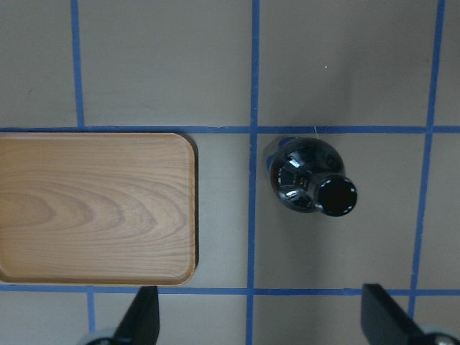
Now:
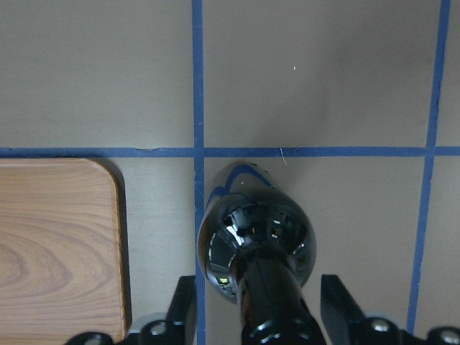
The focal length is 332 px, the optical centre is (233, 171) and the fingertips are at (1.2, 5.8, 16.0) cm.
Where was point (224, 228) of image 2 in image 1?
[287, 162]
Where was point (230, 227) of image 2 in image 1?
[291, 161]
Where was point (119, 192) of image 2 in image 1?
[196, 158]
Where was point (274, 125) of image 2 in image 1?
[309, 109]
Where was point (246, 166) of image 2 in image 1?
[291, 137]
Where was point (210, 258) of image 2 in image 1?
[280, 183]
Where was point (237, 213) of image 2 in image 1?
[294, 153]
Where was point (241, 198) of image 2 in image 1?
[295, 145]
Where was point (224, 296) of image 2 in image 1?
[289, 205]
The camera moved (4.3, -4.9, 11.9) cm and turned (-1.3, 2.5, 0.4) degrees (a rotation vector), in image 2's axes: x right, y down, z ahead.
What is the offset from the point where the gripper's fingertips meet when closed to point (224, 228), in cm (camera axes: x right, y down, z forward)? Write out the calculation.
In image 1: (287, 162)
Lens distortion: small
Without the rotation = (287, 162) rotated by (1.3, -2.5, -0.4) degrees = (272, 154)
Shift in y = 154 - 228 = -74 px
Pixels from centre = 154 - 171 = -17 px
Depth = (focal length * move down - pixels from centre * move ahead) / shift = (332 * (-4.9) - (-17) * 11.9) / (-74) = (-1626.8 - (-202.3)) / (-74) = -1424.5 / (-74) = 19.2 cm
Right of the camera = (x - centre x) * depth / focal length = (224 - 233) * 19.2 / 332 = -0.5 cm
Down from the camera = (y - centre y) * depth / focal length = (228 - 171) * 19.2 / 332 = 3.3 cm
From the fingertips = (right, down, depth) - fingertips = (-0.5, 3.3, 19.2) - (1.2, 5.8, 16.0) = (-1.7, -2.5, 3.2) cm
Between the fingers? no
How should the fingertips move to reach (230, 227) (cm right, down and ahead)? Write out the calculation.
In image 1: (291, 161)
Lens distortion: small
Without the rotation = (291, 161) rotated by (1.3, -2.5, -0.4) degrees = (276, 153)
Shift in y = 153 - 227 = -74 px
Pixels from centre = 153 - 171 = -18 px
Depth = (focal length * move down - pixels from centre * move ahead) / shift = (332 * (-4.9) - (-18) * 11.9) / (-74) = (-1626.8 - (-214.2)) / (-74) = -1412.6 / (-74) = 19.1 cm
Right of the camera = (x - centre x) * depth / focal length = (230 - 233) * 19.1 / 332 = -0.2 cm
Down from the camera = (y - centre y) * depth / focal length = (227 - 171) * 19.1 / 332 = 3.2 cm
From the fingertips = (right, down, depth) - fingertips = (-0.2, 3.2, 19.1) - (1.2, 5.8, 16.0) = (-1.4, -2.6, 3.1) cm
Between the fingers? no
